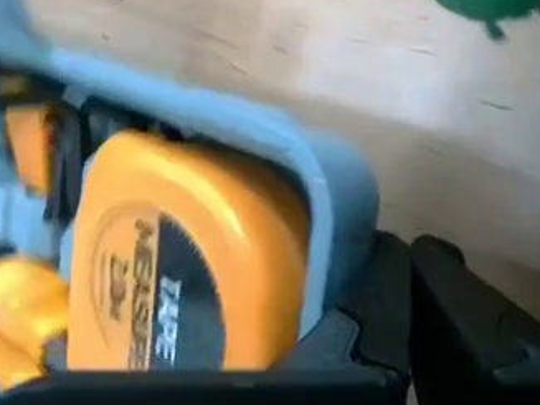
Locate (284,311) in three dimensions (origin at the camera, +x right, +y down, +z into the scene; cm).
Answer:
(0.3, 1.9, 9.6)

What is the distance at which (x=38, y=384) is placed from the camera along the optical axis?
0.124 ft

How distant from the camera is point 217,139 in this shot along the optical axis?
111 mm

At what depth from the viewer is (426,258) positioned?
3.46 inches

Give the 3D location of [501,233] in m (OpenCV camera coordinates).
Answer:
(0.041, 0.006, 0.092)

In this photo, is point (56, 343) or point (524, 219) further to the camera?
point (56, 343)

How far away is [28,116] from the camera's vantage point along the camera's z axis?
0.508ft

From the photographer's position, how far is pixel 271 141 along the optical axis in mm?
96

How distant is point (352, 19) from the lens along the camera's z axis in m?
0.112

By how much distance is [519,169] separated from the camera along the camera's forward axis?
8.8 cm

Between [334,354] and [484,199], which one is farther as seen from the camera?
[484,199]

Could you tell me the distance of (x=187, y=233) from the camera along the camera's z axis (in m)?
0.106

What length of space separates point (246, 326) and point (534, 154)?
5.8 cm

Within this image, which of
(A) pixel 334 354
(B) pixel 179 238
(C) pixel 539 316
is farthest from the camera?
(B) pixel 179 238

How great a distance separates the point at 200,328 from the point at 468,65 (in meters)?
0.071

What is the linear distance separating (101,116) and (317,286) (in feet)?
0.250

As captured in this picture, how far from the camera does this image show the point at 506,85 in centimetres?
8.9

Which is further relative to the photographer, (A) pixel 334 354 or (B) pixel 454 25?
(B) pixel 454 25

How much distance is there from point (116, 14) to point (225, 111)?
0.092m

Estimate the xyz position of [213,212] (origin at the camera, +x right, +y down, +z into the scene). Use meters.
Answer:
(-0.010, 0.002, 0.100)

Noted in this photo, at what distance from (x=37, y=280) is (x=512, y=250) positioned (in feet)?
0.427

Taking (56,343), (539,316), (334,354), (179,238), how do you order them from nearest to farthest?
(334,354)
(539,316)
(179,238)
(56,343)

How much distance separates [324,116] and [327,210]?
0.038 metres
